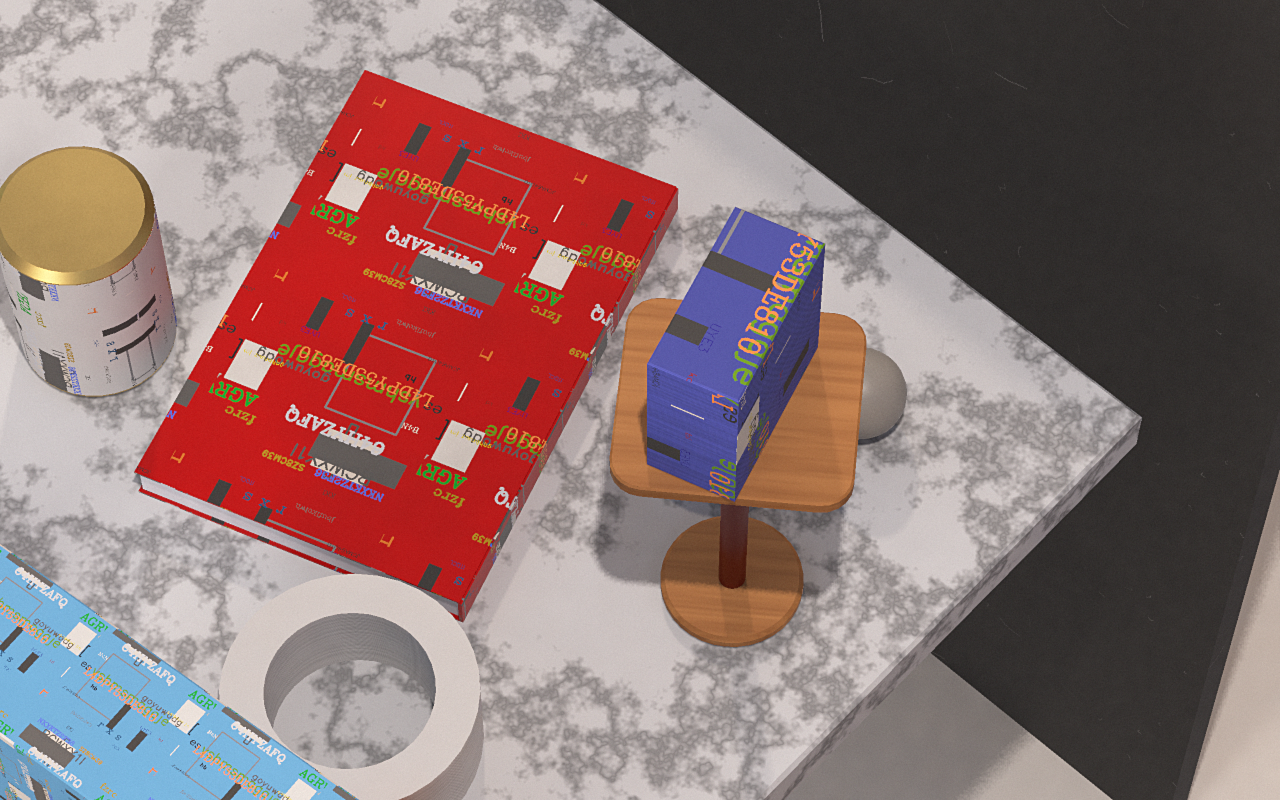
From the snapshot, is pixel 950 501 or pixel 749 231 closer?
pixel 749 231

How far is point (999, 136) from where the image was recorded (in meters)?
2.12

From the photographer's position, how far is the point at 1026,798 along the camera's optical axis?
259.7 cm

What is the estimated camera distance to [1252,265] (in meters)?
2.03

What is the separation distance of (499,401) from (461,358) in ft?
0.10

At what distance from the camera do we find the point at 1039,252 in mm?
2175

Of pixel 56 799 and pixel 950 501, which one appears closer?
pixel 56 799

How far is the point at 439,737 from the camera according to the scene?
71.20 inches

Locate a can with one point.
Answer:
[86, 270]

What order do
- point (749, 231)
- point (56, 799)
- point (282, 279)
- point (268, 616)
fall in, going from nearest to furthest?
point (56, 799), point (749, 231), point (268, 616), point (282, 279)

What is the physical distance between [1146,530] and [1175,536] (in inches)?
0.98

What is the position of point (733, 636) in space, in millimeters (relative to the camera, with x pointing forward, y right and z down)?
(1877, 42, 107)

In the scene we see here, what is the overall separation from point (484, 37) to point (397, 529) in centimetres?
28.8

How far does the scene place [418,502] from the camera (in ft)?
6.23

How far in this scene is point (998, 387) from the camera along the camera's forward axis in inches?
76.77

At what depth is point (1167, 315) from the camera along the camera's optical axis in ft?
6.96

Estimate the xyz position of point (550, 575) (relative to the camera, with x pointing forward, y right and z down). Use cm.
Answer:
(190.1, -4.1, 8.1)

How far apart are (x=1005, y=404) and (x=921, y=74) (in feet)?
0.84
